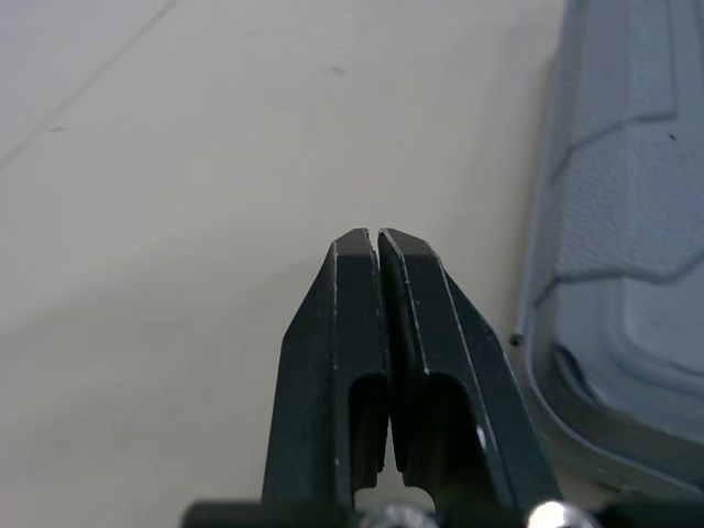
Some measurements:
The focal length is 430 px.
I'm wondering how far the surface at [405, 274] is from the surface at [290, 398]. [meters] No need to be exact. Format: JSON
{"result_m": 0.03}
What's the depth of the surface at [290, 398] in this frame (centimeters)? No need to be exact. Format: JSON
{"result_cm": 6}
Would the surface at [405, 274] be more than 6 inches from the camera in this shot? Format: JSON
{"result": false}
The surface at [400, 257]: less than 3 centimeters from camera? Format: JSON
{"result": false}
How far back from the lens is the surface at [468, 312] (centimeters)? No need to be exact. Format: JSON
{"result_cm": 7}
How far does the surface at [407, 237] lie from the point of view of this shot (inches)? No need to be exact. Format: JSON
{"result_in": 3}
